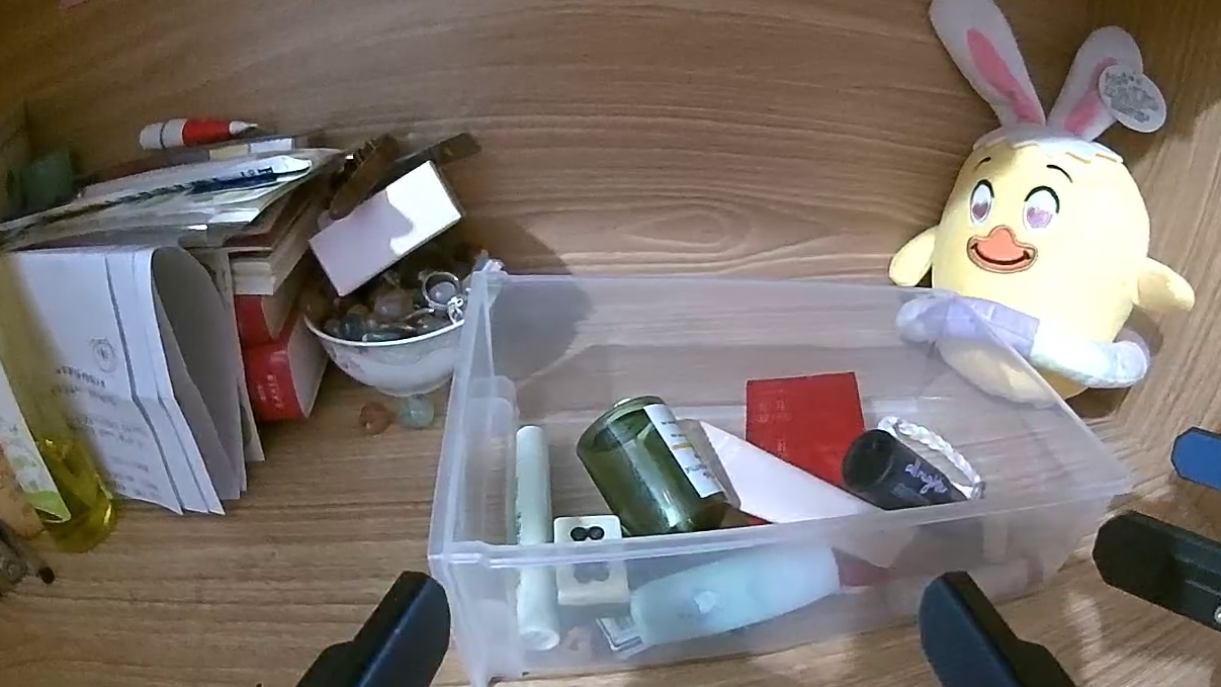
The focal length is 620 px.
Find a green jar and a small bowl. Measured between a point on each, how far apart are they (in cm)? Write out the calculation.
Green jar: at (637, 454), depth ≈ 22.6 cm
Small bowl: at (402, 368), depth ≈ 27.9 cm
Difference in the image plane ≈ 12.5 cm
Depth difference = 27.9 - 22.6 = 5.3 cm
Total distance = √(difference in the image plane² + depth difference²) = √(12.5² + 5.3²) = 13.6 cm
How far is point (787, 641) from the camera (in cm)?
22.1
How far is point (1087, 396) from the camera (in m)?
0.40
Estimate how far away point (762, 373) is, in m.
0.34
